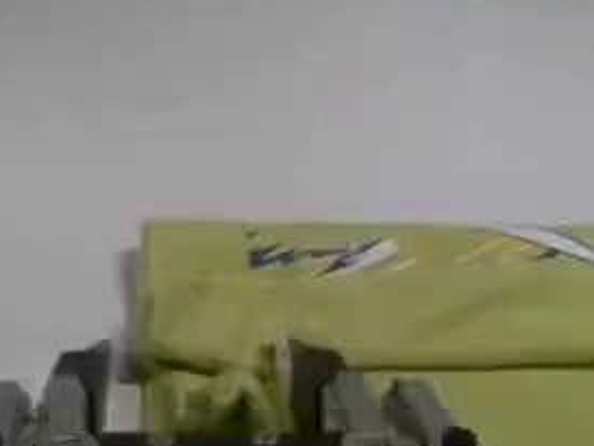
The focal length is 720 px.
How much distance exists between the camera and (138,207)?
0.296 metres

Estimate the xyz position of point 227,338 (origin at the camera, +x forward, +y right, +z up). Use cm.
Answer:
(22.4, -2.2, -3.5)

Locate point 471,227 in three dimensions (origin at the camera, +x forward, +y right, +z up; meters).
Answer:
(0.298, 0.066, -0.001)

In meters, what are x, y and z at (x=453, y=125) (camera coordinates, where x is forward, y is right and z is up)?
(0.388, 0.078, 0.051)

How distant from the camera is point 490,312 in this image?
10.23 inches

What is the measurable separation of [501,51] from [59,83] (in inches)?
10.89

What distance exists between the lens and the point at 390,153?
35.8 centimetres

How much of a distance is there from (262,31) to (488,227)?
24.0 cm

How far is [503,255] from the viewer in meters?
0.286

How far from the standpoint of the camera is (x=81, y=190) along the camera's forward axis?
0.991 feet

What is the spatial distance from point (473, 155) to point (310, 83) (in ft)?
0.339

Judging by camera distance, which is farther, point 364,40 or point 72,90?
point 364,40

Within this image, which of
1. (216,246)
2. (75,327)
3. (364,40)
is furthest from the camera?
(364,40)

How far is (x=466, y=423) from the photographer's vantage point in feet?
0.741

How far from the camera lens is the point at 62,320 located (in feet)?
0.776

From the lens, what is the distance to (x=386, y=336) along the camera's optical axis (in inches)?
9.67

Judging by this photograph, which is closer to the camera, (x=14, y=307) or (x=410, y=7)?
(x=14, y=307)

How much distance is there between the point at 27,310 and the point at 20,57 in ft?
0.752

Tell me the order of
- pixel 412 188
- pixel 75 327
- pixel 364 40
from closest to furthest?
pixel 75 327 → pixel 412 188 → pixel 364 40

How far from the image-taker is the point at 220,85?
0.403m

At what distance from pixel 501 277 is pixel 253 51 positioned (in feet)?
0.781

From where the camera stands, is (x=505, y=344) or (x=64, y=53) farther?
(x=64, y=53)

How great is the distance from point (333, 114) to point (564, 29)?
22.2 centimetres
